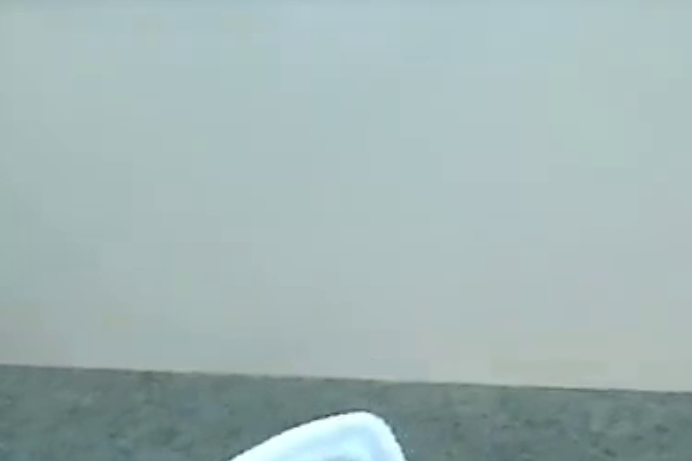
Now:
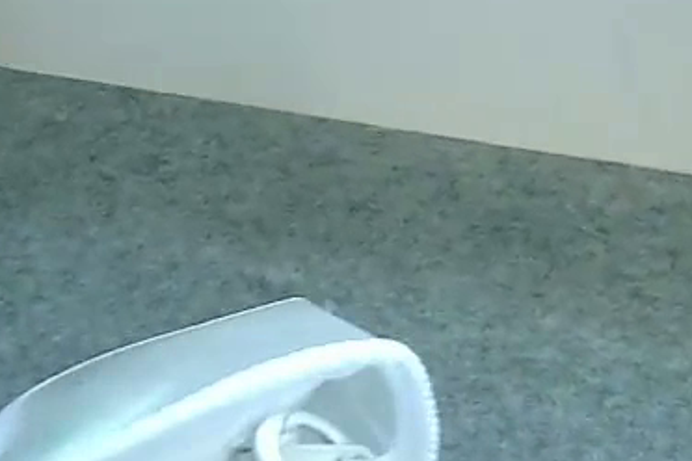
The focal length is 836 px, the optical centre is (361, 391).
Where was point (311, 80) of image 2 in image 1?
[314, 347]
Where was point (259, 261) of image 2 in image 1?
out of view
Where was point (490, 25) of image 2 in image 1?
[469, 280]
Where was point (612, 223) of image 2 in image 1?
[618, 446]
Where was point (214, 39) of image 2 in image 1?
[223, 322]
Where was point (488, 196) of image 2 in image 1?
[490, 431]
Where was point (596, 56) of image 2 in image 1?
[572, 296]
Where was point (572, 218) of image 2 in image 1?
[575, 444]
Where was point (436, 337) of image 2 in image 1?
out of view
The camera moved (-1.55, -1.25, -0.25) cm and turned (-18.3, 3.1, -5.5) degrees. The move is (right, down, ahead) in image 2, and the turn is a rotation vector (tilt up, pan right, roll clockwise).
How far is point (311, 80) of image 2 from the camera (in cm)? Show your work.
In image 1: (314, 347)
Lens distortion: small
Without the rotation = (314, 347) rotated by (18.3, -3.1, 5.5) degrees = (281, 57)
Parallax in x = 281 - 311 = -30 px
Pixels from centre = 281 - 361 = -80 px
Depth = (focal length * move right - pixels from centre * move ahead) / parallax = (836 * (-1.55) - (-80) * (-0.25)) / (-30) = (-1295.8 - 20) / (-30) = -1315.8 / (-30) = 43.9 cm
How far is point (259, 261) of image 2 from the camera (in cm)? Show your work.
In image 1: out of view, so can't triangulate
Estimated depth: about 38.3 cm
